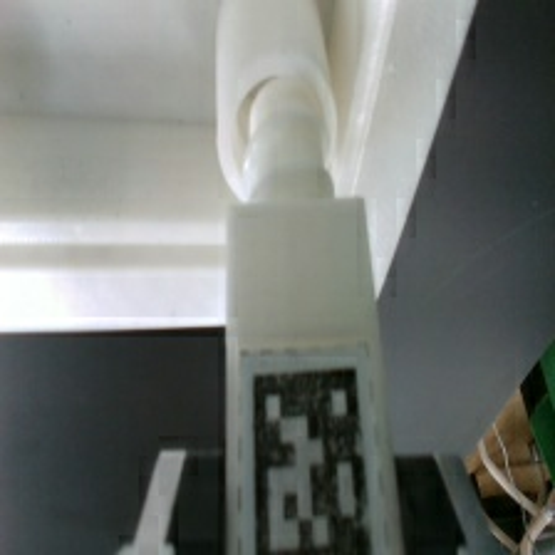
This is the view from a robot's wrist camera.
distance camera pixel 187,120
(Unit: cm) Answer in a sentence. Pixel 187,120 sits 13.6 cm from the camera.
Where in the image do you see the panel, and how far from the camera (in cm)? 125,125, 13.3 cm
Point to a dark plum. The camera can't see the dark plum from here.
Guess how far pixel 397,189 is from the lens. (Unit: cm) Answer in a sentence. Pixel 397,189 is at a depth of 12.6 cm.
